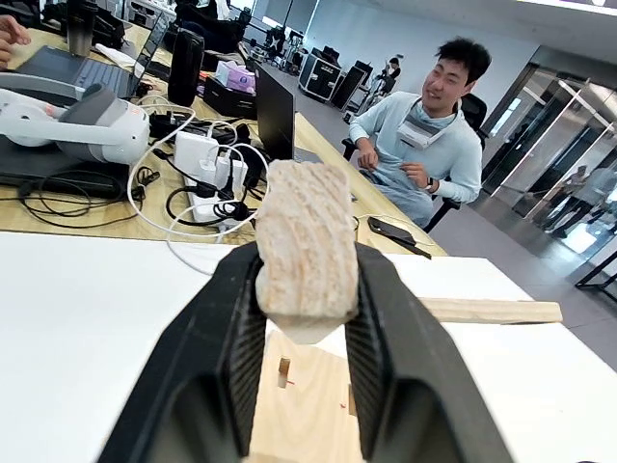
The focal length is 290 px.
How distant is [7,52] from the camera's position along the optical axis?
24.55 inches

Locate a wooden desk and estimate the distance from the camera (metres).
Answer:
(88, 231), 0.424 metres

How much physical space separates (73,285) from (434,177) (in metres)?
1.375

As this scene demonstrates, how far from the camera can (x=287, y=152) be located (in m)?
0.764

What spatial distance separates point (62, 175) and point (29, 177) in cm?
4.0

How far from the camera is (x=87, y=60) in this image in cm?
91.6

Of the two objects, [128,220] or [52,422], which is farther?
[128,220]

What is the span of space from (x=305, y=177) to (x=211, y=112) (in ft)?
3.708

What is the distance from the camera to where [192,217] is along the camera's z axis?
541 millimetres

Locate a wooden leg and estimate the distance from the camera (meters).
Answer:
(304,242), 0.074 meters

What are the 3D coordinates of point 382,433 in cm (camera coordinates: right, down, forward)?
(1.6, 4.0, 6.0)

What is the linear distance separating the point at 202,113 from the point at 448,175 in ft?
3.546

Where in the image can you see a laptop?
(281,120)

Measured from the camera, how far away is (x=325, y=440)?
1.011ft

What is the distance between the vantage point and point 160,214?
0.513 metres

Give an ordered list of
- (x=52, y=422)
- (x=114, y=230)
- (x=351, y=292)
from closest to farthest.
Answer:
(x=351, y=292) → (x=52, y=422) → (x=114, y=230)

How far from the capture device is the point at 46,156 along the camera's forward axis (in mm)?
462

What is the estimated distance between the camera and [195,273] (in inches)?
17.43

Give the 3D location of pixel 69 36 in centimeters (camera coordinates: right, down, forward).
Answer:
(-75.0, -64.4, 90.6)

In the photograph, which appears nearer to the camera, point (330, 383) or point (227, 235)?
point (330, 383)
